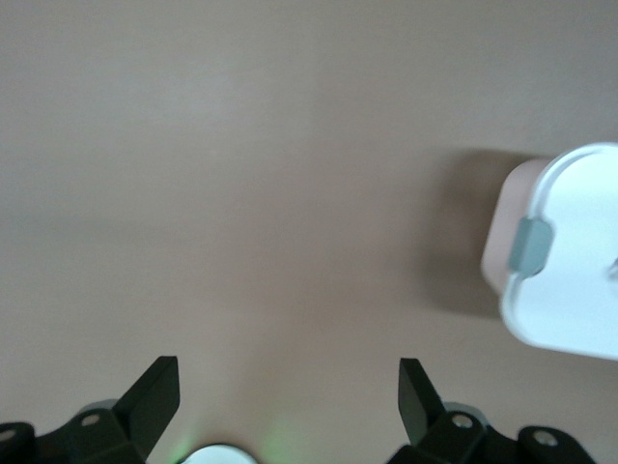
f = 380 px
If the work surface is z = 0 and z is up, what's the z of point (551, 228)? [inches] 6.1
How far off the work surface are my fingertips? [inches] 16.4
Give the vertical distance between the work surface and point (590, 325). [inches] 5.9
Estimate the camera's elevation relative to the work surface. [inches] 22.0
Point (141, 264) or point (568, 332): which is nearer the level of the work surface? point (141, 264)
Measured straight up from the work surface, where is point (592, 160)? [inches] 5.9
